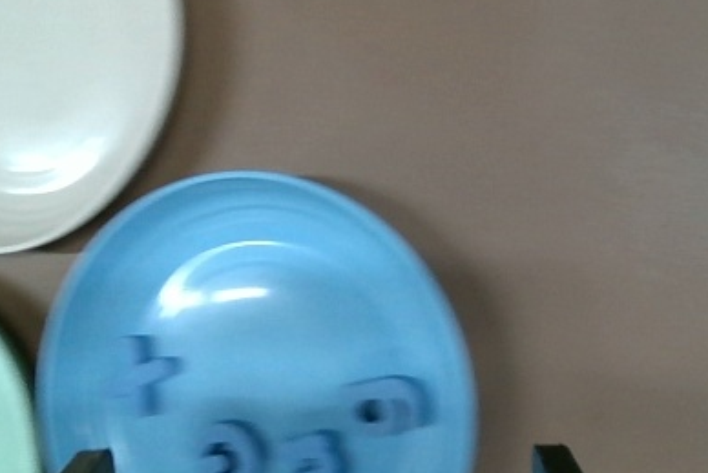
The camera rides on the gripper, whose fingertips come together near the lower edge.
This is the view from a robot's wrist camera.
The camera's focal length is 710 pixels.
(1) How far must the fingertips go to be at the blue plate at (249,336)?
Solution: Distance is 6.4 inches.
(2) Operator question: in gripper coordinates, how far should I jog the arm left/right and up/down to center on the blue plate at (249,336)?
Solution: Shift 1.7 inches to the left and 0.8 inches down.
